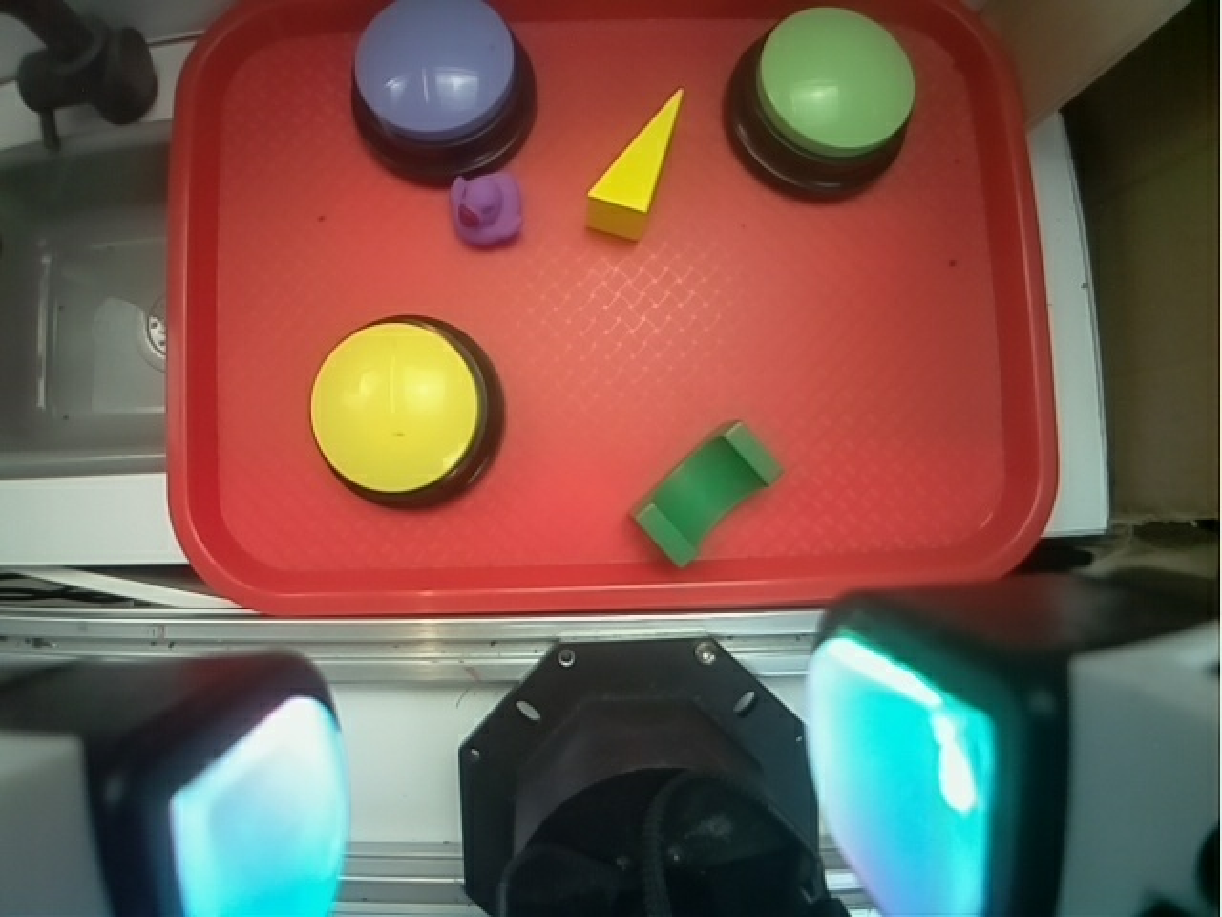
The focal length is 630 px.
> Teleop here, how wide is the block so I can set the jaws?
Maybe 3.1 cm.
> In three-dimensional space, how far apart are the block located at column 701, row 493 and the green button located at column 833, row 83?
I get 19.1 cm.
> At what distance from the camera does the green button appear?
The green button sits about 26.8 cm away.
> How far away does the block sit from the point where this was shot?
Around 27.9 cm.
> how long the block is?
Looks like 6.0 cm.
